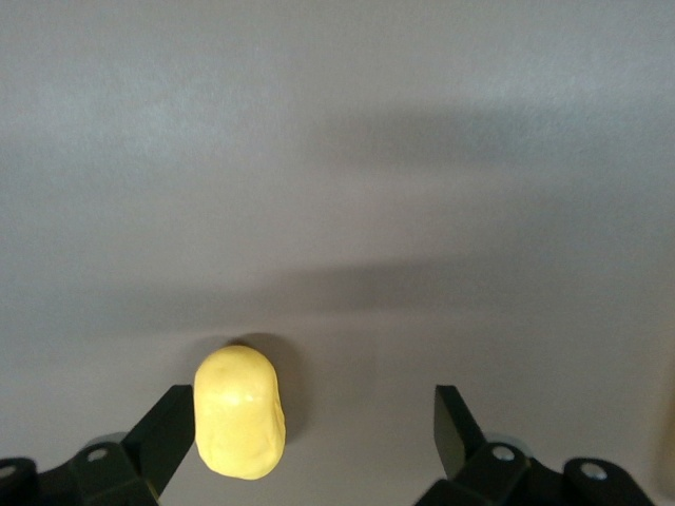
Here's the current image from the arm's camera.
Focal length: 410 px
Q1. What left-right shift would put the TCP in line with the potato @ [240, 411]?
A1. left: 4.9 cm

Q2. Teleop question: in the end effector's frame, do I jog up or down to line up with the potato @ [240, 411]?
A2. down

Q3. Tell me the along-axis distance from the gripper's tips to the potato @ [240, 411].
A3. ~7.3 cm

